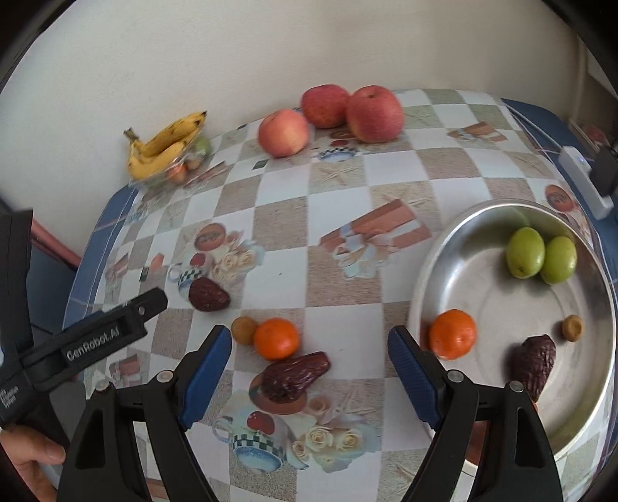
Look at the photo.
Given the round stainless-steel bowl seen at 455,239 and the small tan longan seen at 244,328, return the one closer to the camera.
The round stainless-steel bowl

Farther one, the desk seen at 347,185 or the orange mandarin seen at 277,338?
The desk

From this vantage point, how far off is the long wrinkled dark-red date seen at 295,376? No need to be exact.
Approximately 6 inches

